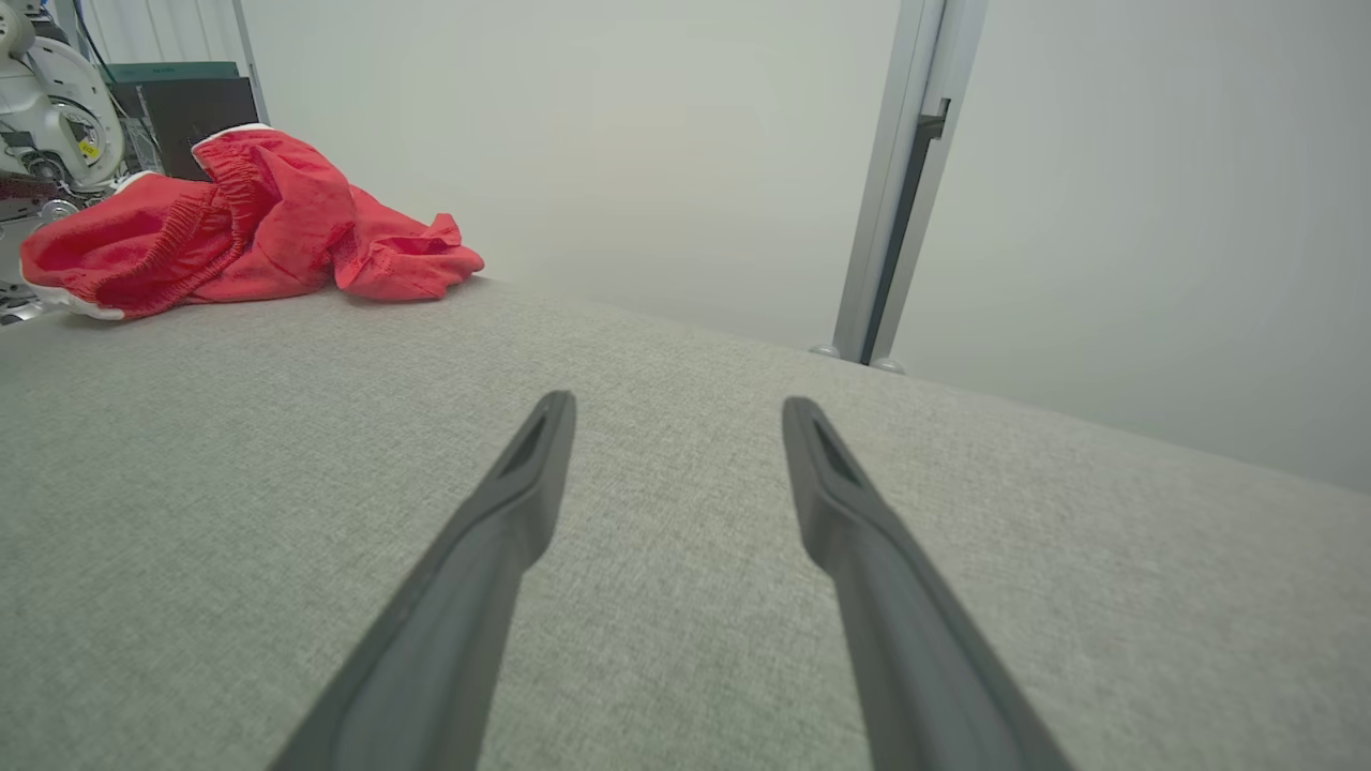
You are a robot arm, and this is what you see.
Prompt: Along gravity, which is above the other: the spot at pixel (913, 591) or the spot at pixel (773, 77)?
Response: The spot at pixel (773, 77).

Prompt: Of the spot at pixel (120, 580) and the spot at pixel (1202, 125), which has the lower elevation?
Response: The spot at pixel (120, 580).

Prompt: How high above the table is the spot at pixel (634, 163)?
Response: 0.059 m.

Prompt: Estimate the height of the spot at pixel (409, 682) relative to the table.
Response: 0.067 m.

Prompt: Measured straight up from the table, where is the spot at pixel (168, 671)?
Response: 0.000 m.

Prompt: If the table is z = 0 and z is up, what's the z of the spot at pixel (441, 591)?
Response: 0.068 m.

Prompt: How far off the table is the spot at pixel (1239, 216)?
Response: 0.077 m.

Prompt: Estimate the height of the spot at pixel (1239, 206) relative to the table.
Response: 0.085 m.

